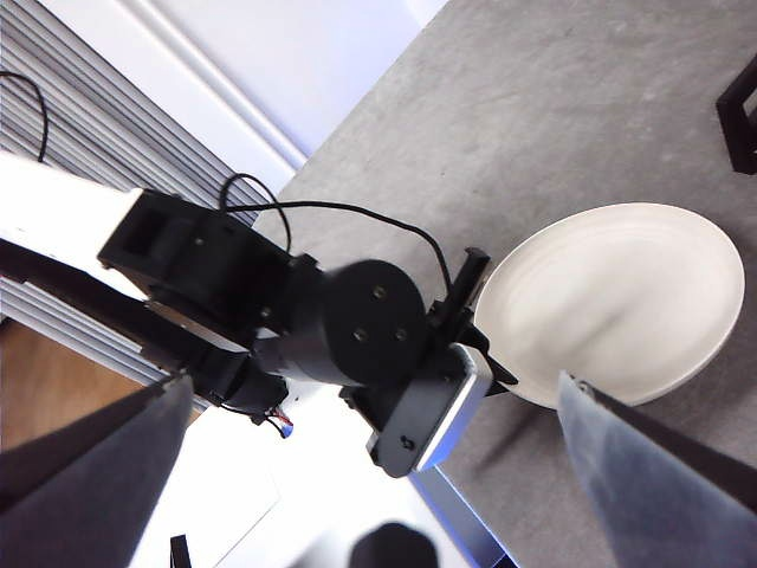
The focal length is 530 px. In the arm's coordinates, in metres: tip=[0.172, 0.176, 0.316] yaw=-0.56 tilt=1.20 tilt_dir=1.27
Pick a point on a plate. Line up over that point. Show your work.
Plate: pixel (621, 296)
Spot straight below the gripper: below the image
Offset right in the image ≈ 0.048 m
Offset up in the image ≈ 0.224 m
Image right, in the arm's axes = (cos(yaw), sin(yaw)) = (cos(-0.56), sin(-0.56)) = (0.847, -0.531)
Image up, in the arm's axes = (-sin(yaw), cos(yaw)) = (0.531, 0.847)
Move = offset right * image right + offset up * image up = 0.048 * (0.847, -0.531) + 0.224 * (0.531, 0.847) = (0.160, 0.164) m
Goal = tip + move = (0.172, 0.176) + (0.160, 0.164) = (0.332, 0.340) m
Length of the move = sqrt(0.160^2 + 0.164^2) = 0.229 m
Lined up before moving (within 0.02 m)? 0.229 >= 0.02, so no
